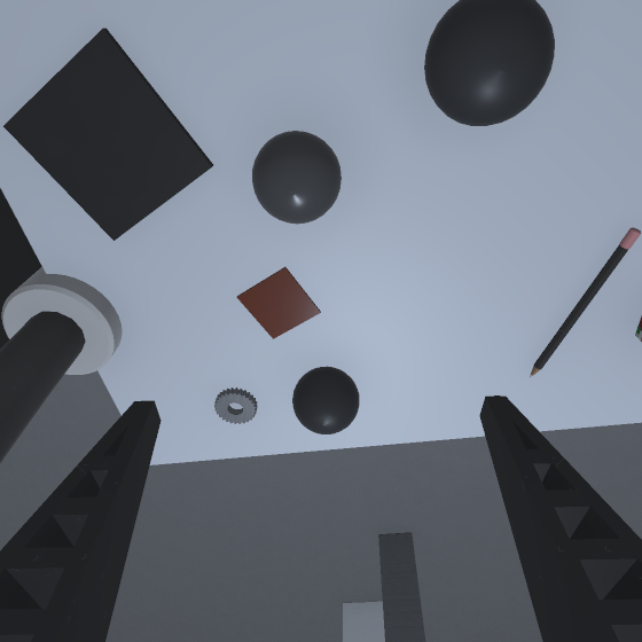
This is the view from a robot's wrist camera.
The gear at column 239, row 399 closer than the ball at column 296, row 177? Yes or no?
No

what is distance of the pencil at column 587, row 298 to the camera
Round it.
37 cm

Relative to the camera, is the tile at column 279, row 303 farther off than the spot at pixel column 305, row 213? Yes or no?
Yes

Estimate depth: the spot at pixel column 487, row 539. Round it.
187 cm

